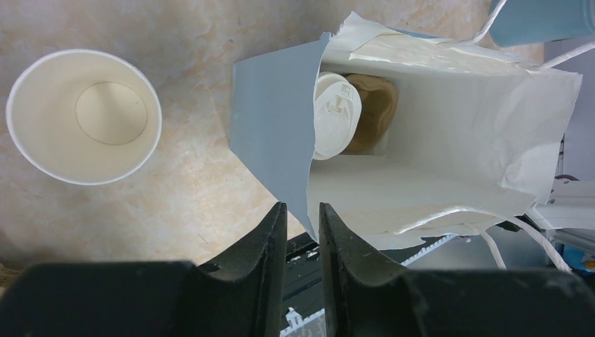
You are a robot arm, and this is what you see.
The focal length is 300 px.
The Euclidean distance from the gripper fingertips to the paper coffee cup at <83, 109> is 25.9 cm.
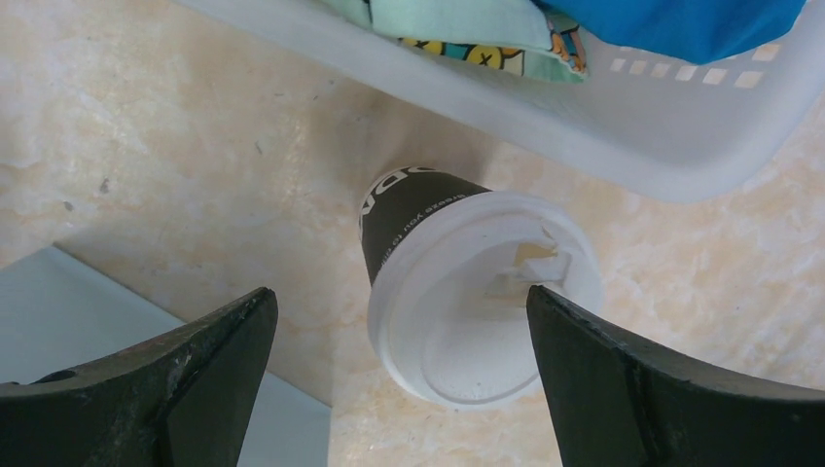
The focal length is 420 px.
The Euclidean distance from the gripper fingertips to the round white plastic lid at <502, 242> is 4.0 cm.
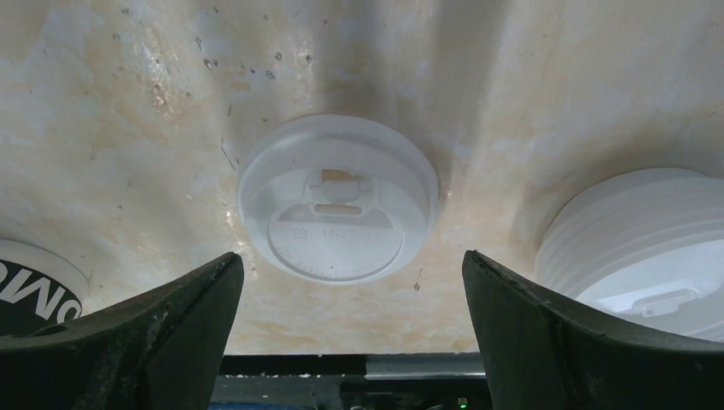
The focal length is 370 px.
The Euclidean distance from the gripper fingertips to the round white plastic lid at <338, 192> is 2.7 cm.
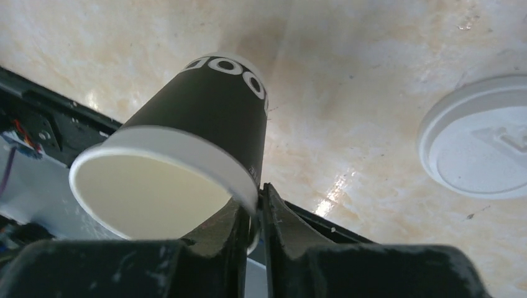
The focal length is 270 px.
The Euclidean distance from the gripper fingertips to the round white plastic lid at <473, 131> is 14.3 cm.
